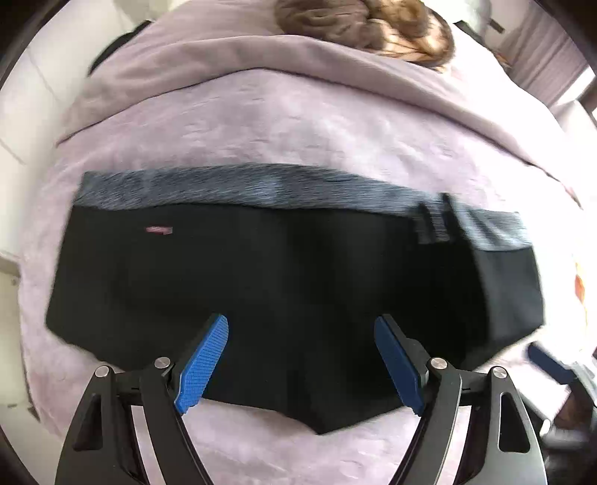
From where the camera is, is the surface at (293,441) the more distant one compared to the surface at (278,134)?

no

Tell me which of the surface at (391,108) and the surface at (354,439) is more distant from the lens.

surface at (391,108)

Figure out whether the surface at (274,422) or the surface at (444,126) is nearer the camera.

surface at (274,422)

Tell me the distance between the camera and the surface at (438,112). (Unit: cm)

25.8

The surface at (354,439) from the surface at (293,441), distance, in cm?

5.3

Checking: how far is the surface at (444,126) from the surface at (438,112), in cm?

2.7

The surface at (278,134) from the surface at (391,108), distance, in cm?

16.8

